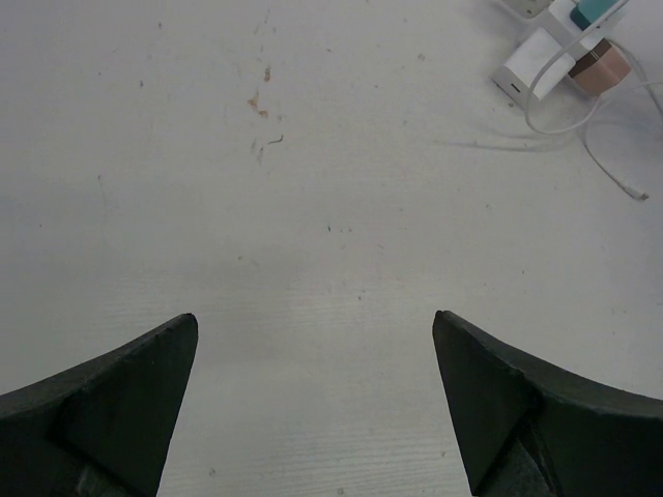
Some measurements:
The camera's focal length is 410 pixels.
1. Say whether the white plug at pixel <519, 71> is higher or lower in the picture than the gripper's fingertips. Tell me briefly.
The white plug at pixel <519, 71> is higher in the picture.
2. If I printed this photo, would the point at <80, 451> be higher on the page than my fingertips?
No.
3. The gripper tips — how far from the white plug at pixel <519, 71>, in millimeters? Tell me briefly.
The distance from the fingertips to the white plug at pixel <519, 71> is 372 millimeters.
